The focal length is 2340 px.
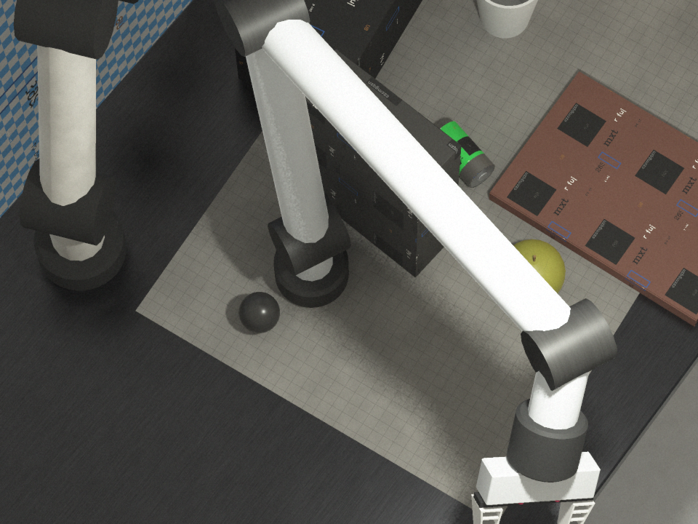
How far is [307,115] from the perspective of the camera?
2025mm

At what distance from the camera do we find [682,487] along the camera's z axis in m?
2.916

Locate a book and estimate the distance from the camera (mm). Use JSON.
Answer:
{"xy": [613, 192], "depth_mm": 2294}

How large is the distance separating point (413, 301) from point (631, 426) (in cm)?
24.3

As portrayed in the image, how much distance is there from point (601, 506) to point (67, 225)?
1.002m

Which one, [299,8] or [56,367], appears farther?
[56,367]

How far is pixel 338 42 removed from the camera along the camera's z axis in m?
2.268

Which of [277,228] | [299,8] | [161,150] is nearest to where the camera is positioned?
[299,8]

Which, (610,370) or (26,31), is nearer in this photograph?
(26,31)

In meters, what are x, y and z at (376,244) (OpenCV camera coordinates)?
(0.027, -0.017, 2.285)

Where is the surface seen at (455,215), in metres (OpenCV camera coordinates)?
(0.086, -0.038, 1.893)

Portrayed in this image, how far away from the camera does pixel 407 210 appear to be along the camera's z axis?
2150mm

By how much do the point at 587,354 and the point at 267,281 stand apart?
18.66 inches

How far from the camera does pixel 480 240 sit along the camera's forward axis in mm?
1894

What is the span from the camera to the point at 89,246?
222.9cm

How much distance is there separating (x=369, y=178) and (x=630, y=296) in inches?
11.72

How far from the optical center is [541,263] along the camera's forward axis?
87.38 inches

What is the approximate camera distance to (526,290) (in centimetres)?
189.5
